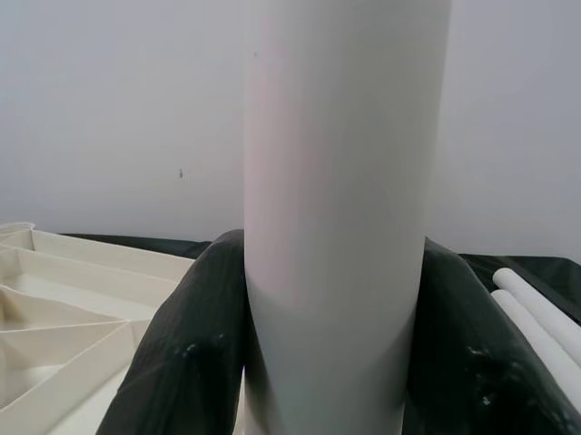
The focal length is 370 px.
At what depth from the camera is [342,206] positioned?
0.06 metres

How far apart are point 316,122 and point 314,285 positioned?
0.086ft

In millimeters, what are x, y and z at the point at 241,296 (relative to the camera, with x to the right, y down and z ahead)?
(-9, 15, 66)

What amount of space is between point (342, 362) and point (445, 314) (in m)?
0.02

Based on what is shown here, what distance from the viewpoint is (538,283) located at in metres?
0.43

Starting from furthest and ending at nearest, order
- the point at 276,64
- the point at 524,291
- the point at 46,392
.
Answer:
1. the point at 524,291
2. the point at 46,392
3. the point at 276,64

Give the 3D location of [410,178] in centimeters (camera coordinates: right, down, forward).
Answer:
(2.0, -0.6, 6.1)

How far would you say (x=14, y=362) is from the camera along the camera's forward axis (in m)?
0.27

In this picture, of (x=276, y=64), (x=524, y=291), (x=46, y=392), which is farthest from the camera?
(x=524, y=291)

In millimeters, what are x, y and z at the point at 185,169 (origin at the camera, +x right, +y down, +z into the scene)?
(-146, -60, 510)

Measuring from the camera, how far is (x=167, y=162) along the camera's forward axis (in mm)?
510

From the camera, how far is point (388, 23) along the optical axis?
5.5 centimetres

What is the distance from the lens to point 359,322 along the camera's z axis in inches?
2.43

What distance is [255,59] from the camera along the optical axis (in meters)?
0.06

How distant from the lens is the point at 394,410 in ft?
0.23

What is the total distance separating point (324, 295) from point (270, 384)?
22 mm

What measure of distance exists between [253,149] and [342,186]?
17mm

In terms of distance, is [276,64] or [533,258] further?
[533,258]

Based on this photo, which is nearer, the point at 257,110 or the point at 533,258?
the point at 257,110

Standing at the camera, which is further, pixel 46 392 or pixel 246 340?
pixel 46 392

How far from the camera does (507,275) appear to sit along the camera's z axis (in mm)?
415
